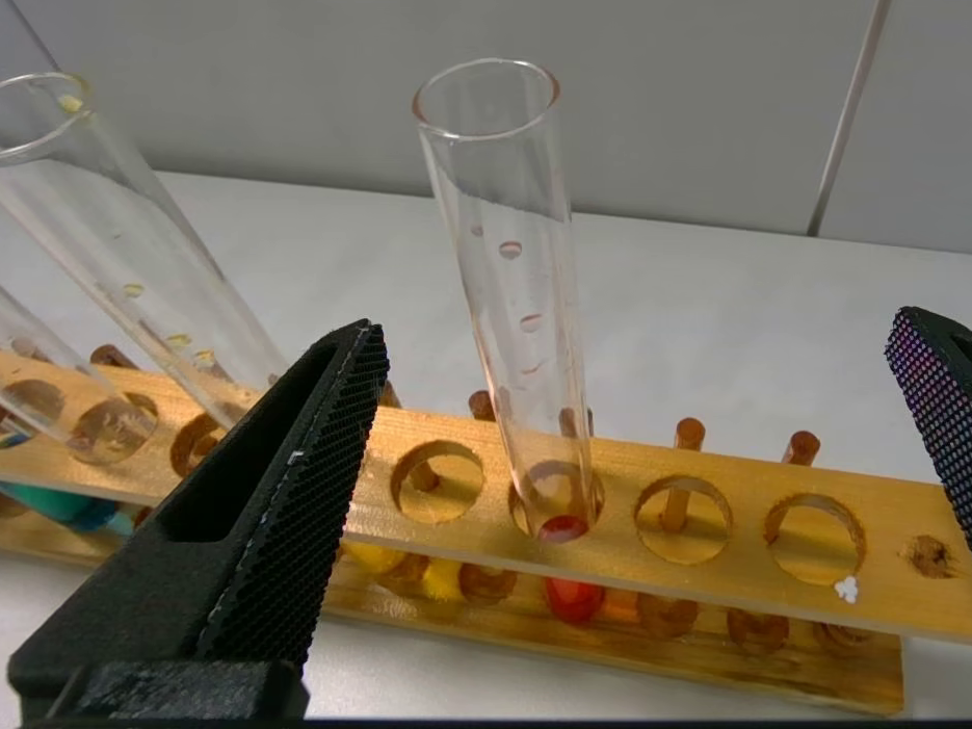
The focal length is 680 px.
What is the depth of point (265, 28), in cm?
30.9
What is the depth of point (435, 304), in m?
0.317
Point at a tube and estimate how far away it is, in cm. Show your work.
Pixel: (27, 137)
Edges: (78, 283), (167, 193)
Span in pixels = sqrt((167 - 78)^2 + (283 - 193)^2) = 127 px
Real span: about 1.8 cm
Depth = focal length * real span / span in pixels = 680 * 1.8 / 127 = 9.6 cm
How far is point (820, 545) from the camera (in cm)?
22.6
